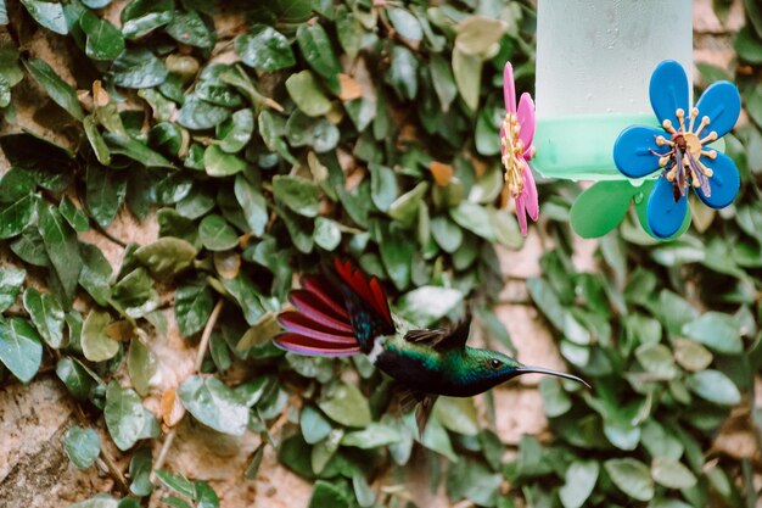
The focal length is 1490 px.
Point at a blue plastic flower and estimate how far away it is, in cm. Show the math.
Position in the image: (682, 148)
Opposite edges: (668, 236), (682, 67)
Size in pixels = √((682 - 668)² + (236 - 67)²) = 170 px
True size ≈ 5.9 cm
Distance = focal length × true size / size in pixels = 1490 × 5.9 / 170 = 51.7 cm
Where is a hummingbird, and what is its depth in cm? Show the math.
Position in the image: (391, 340)
Opposite edges: (289, 299), (588, 386)
Size in pixels = √((588 - 289)² + (386 - 299)²) = 311 px
True size ≈ 10.4 cm
Distance = focal length × true size / size in pixels = 1490 × 10.4 / 311 = 49.8 cm
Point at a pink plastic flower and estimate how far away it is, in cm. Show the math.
Position in the image: (519, 150)
Opposite edges: (509, 62), (525, 235)
Size in pixels = √((525 - 509)² + (235 - 62)²) = 174 px
True size ≈ 6.5 cm
Distance = focal length × true size / size in pixels = 1490 × 6.5 / 174 = 55.7 cm
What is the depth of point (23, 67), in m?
0.73
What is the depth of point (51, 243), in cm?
74.0
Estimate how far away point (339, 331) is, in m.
0.50
